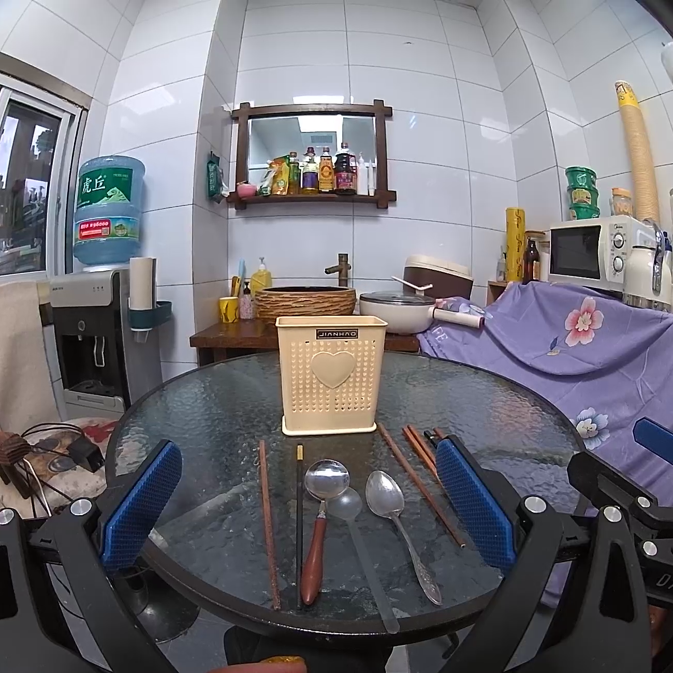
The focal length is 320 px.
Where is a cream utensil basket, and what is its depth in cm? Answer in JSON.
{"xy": [328, 356], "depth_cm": 40.5}
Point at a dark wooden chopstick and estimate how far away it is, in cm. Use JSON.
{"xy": [389, 440], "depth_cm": 40.7}
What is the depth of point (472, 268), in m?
1.40
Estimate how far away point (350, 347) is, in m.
0.41
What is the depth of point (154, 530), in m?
0.24
